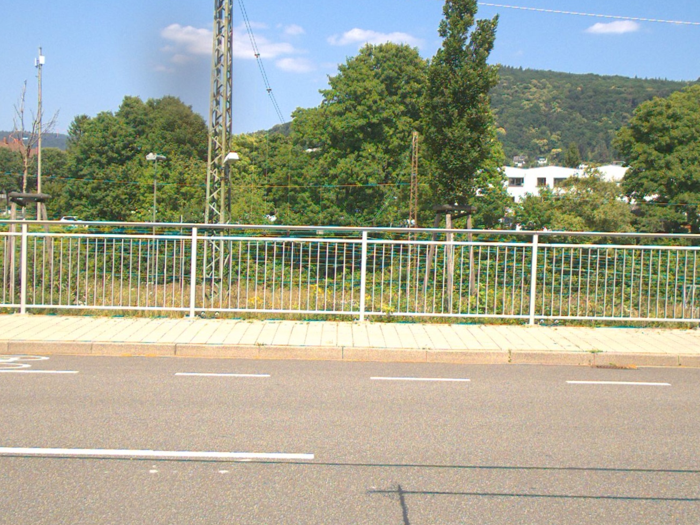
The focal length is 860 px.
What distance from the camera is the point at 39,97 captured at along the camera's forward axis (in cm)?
1390

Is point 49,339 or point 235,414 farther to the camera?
point 49,339

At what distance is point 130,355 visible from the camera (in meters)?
9.47

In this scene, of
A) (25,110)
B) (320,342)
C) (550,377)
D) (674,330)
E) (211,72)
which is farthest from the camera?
(211,72)

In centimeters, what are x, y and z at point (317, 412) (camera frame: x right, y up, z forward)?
(-25, -109, 662)

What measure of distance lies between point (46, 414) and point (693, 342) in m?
7.71

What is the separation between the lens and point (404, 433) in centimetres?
592

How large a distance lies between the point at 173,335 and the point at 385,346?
256 centimetres

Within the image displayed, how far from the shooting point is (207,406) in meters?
6.75

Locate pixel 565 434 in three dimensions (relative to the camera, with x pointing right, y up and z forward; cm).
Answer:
(150, -114, 601)

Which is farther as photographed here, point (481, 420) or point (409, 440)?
point (481, 420)

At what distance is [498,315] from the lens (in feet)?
42.9

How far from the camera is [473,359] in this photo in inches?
381

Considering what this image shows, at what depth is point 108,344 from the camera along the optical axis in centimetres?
1032

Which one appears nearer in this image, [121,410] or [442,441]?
[442,441]

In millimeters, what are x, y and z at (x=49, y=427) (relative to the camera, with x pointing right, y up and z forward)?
(-2061, -1076, 5918)

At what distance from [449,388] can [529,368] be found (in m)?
1.76

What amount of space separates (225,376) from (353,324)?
11.6ft

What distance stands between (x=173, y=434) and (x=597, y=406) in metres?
3.45

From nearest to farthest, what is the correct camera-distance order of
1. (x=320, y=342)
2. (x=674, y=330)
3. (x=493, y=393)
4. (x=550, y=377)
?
(x=493, y=393) < (x=550, y=377) < (x=320, y=342) < (x=674, y=330)

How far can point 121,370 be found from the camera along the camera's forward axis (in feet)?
27.6

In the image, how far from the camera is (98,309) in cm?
1236

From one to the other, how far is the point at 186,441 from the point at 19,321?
6.36 meters
